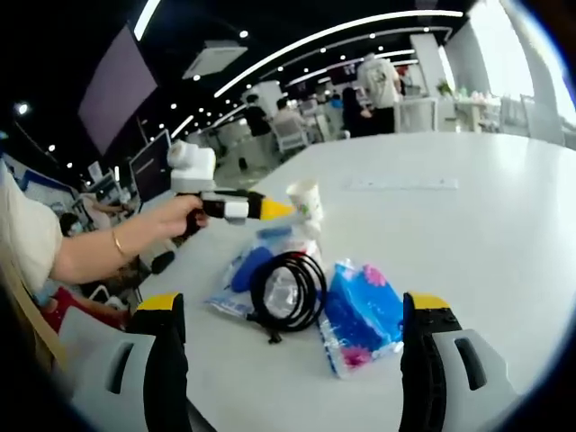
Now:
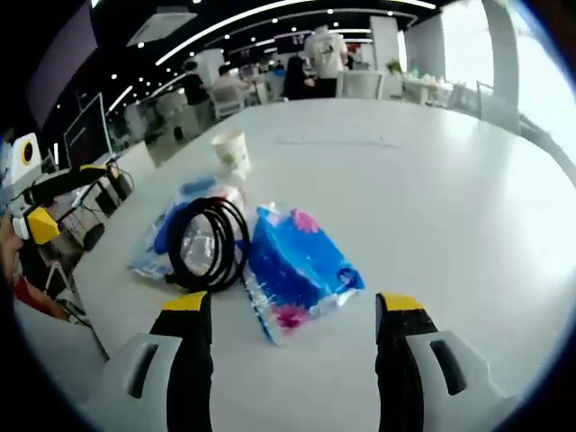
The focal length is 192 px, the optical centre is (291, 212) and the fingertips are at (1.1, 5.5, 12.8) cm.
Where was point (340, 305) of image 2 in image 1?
[396, 351]
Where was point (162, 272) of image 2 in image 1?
[242, 310]
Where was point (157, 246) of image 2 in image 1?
[234, 285]
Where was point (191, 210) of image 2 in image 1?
[274, 262]
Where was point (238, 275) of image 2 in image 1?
[314, 320]
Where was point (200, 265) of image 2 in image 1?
[281, 309]
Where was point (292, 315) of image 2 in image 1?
[356, 355]
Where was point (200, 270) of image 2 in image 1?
[281, 313]
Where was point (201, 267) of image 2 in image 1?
[282, 311]
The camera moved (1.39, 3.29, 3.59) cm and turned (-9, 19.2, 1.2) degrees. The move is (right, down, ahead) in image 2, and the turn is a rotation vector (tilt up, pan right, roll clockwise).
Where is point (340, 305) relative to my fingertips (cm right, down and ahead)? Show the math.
Match in image 1: (396, 351)
Lens distortion: too large to triangulate
Depth by eye ≈ 14.7 cm
Right of the camera ≈ 4.2 cm
Down from the camera ≈ 8.0 cm
From the fingertips = (right, down, depth) - fingertips = (4.2, 8.0, 14.7) - (1.1, 5.5, 12.8) = (3.1, 2.5, 1.9) cm
Between the fingers? no
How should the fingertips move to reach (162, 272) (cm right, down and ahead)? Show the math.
Match in image 1: (242, 310)
Lens distortion: too large to triangulate
Depth by eye ≈ 19.4 cm
Right of the camera ≈ -16.5 cm
Down from the camera ≈ 7.6 cm
From the fingertips = (right, down, depth) - fingertips = (-16.5, 7.6, 19.4) - (1.1, 5.5, 12.8) = (-17.6, 2.1, 6.6) cm
Between the fingers? no
